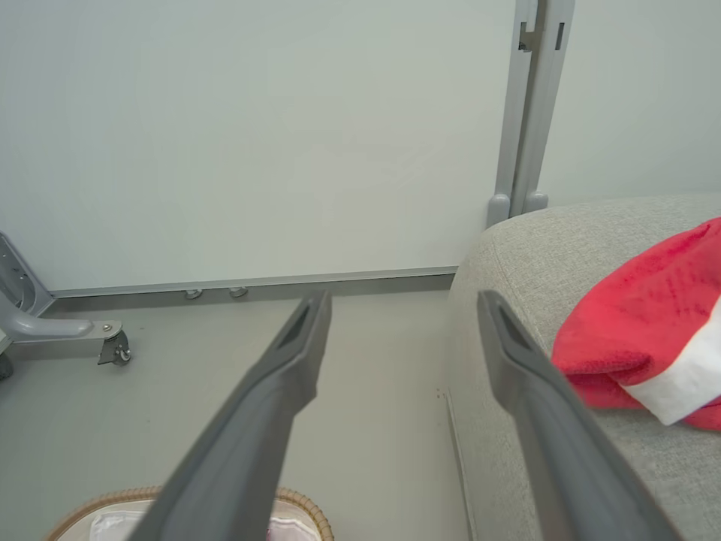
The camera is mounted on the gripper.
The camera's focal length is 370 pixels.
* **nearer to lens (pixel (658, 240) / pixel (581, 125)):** pixel (658, 240)
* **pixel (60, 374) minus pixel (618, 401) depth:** 566 mm
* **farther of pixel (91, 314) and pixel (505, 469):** pixel (91, 314)
